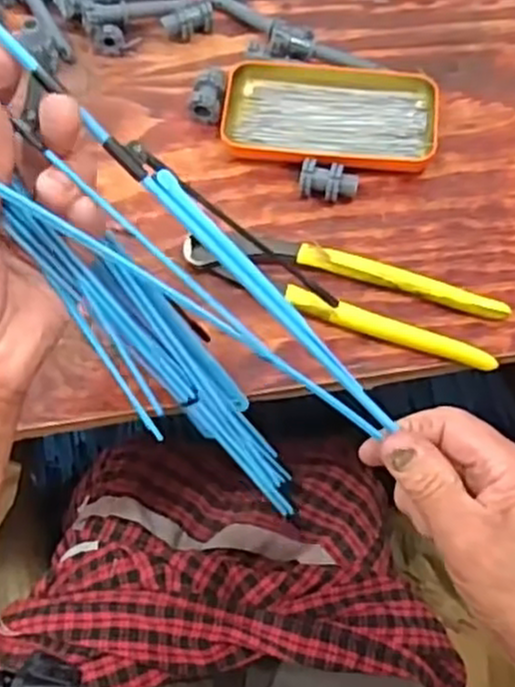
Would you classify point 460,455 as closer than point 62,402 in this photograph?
Yes

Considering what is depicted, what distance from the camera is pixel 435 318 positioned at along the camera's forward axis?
1.592 ft

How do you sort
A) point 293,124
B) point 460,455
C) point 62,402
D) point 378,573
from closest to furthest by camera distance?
1. point 460,455
2. point 62,402
3. point 293,124
4. point 378,573

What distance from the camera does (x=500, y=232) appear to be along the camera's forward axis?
1.680 ft

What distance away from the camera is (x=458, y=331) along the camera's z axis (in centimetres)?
48.0

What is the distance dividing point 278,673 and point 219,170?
40.0 cm

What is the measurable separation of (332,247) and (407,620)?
309 millimetres

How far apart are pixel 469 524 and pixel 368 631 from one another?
287mm

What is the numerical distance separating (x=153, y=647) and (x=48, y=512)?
50.7 cm

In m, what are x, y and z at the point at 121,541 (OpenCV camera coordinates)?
(-0.114, 0.167, 0.625)

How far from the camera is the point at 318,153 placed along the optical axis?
53.7cm

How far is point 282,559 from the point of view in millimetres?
623

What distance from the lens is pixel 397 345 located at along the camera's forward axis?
0.470 metres

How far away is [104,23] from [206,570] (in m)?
0.425

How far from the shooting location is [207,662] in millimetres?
556

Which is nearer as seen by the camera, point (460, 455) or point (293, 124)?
point (460, 455)

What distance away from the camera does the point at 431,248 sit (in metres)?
0.507

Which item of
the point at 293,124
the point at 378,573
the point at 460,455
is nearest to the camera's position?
the point at 460,455

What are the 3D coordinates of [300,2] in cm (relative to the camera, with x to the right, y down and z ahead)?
(3.4, -26.5, 61.5)

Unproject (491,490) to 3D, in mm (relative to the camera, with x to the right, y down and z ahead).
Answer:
(109, 69, 350)

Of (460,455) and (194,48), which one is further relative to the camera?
(194,48)

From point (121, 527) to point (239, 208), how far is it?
0.970ft

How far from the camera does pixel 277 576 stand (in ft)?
1.927
